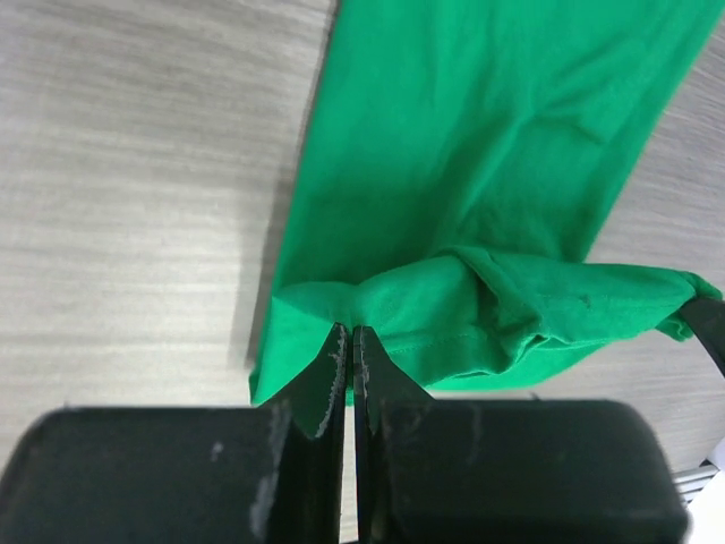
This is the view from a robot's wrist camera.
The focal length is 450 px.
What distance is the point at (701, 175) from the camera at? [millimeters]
About 306 mm.
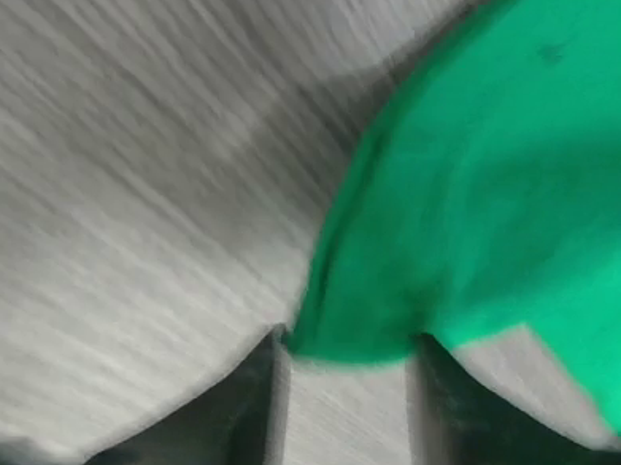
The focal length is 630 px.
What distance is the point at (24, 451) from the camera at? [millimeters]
About 188 mm.
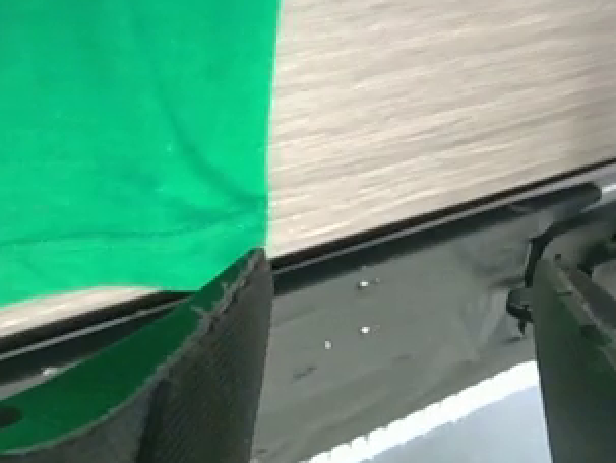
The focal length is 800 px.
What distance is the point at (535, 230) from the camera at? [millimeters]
About 370 mm.
